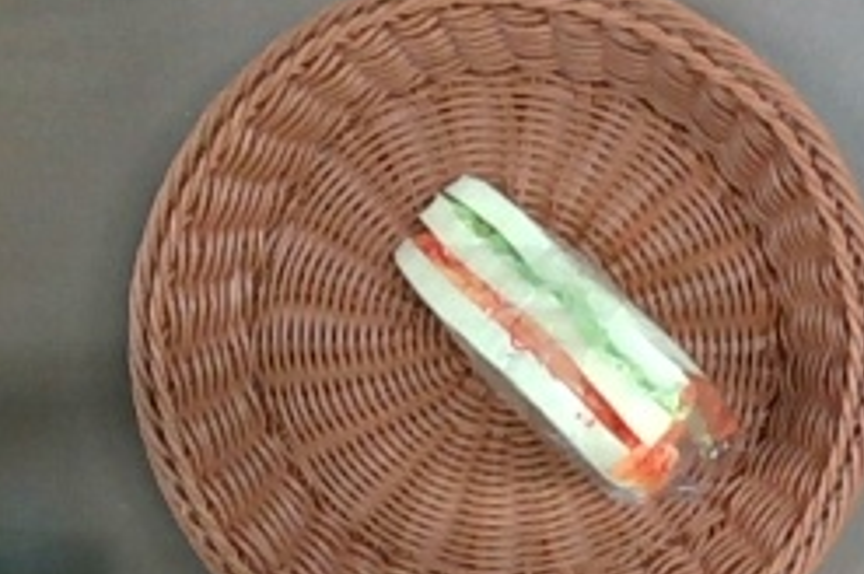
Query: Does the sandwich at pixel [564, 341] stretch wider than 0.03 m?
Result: Yes.
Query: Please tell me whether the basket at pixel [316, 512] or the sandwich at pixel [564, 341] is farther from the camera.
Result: The basket.
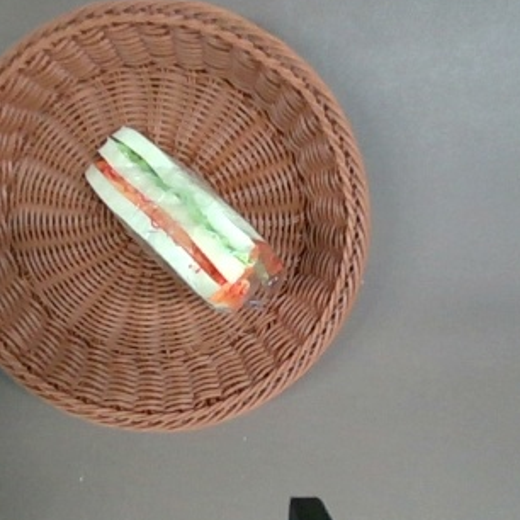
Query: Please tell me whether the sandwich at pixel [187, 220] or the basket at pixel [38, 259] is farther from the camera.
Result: The basket.
